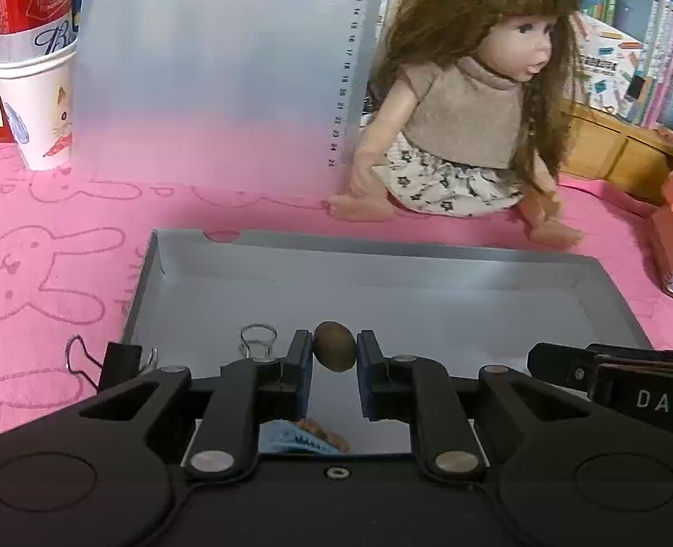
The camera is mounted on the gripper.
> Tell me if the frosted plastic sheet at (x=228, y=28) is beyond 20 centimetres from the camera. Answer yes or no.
yes
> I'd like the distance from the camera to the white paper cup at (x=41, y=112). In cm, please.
Looks like 23.5 centimetres.
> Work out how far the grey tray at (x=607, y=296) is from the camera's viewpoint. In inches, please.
Around 10.1 inches.
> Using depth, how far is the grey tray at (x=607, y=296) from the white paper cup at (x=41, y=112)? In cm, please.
43.9 centimetres or so.
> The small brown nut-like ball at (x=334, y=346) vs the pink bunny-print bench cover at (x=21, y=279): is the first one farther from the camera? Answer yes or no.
no
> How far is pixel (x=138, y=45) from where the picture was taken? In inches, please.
I'd estimate 9.6 inches.
